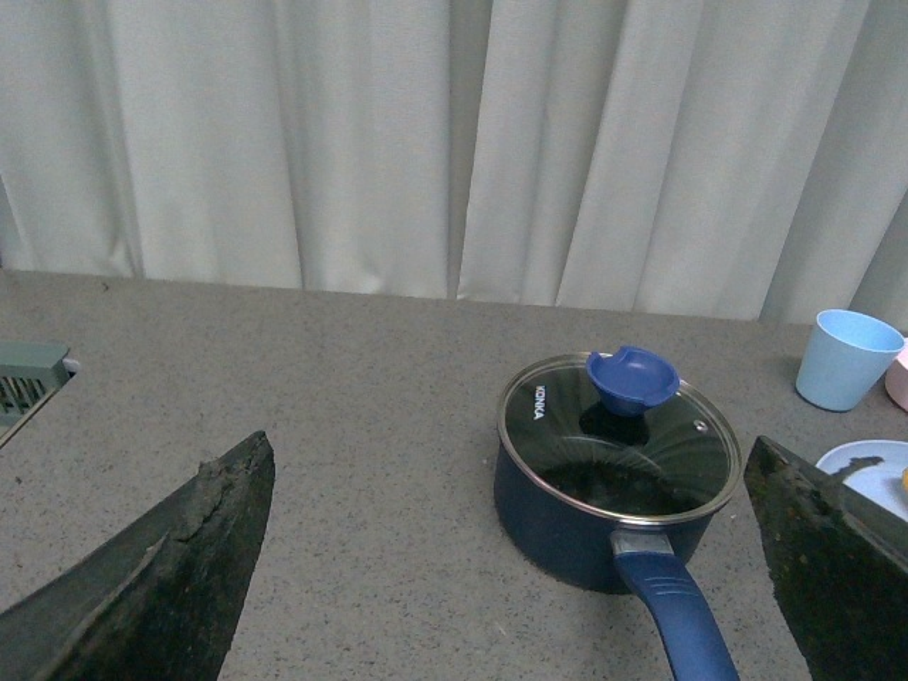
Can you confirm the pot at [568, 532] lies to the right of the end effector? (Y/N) Y
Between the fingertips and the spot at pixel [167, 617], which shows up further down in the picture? In the picture, the spot at pixel [167, 617] appears further down.
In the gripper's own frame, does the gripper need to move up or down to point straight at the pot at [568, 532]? For pointing at the pot at [568, 532], the required vertical shift in the gripper frame is down.
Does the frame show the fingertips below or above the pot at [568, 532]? In the frame, the fingertips are above the pot at [568, 532].
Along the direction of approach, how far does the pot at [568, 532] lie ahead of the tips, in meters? Depth-wise, along the approach, the pot at [568, 532] lies in front of the fingers by 0.172 meters.
